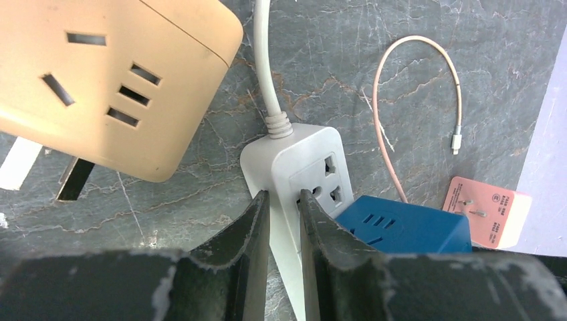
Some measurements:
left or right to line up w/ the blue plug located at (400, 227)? right
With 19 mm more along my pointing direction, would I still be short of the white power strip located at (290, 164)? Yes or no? No.
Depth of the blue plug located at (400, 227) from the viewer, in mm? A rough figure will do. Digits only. 143
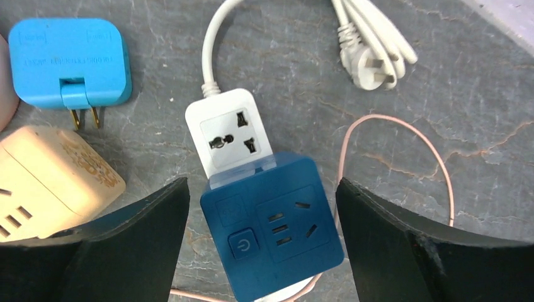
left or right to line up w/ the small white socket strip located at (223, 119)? left
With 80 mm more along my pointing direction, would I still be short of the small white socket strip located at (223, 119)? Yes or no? No.
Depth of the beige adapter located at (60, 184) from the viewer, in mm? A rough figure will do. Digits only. 139
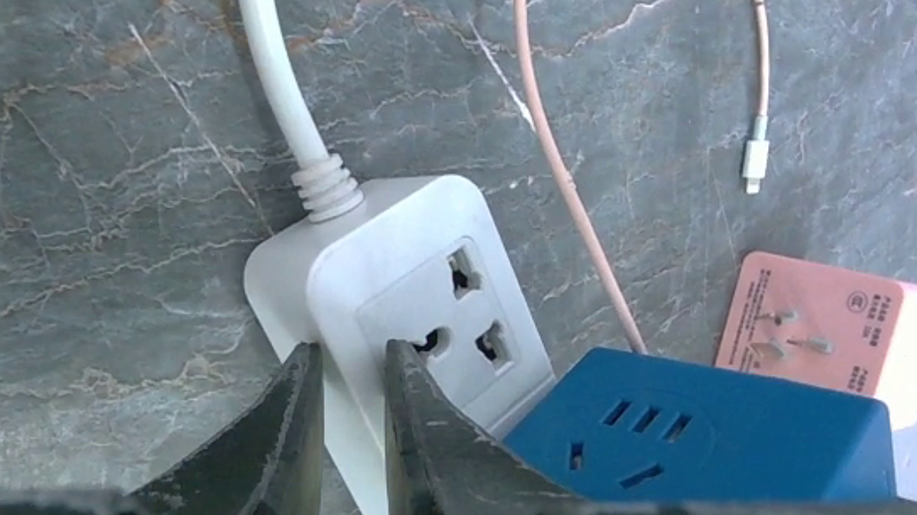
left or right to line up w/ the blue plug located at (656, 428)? right
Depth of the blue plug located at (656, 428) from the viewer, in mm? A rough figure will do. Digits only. 145
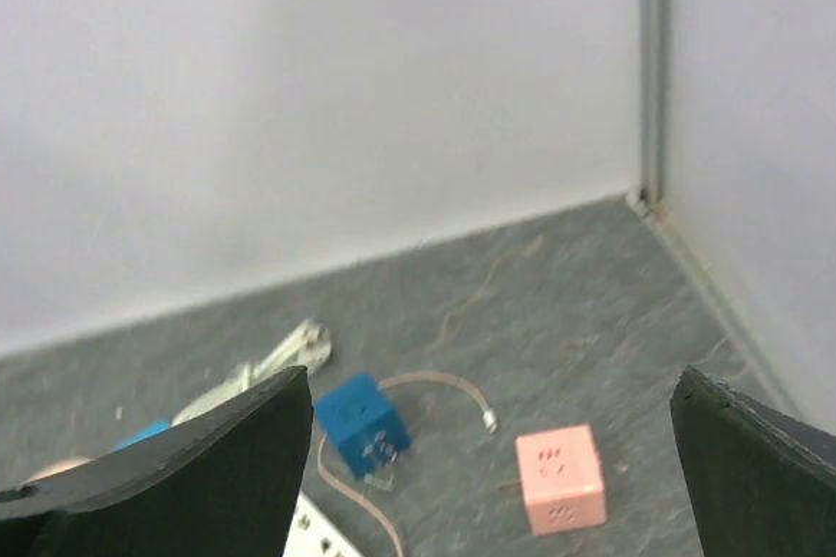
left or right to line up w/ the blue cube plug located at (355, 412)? left
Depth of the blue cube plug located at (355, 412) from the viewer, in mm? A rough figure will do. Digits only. 538
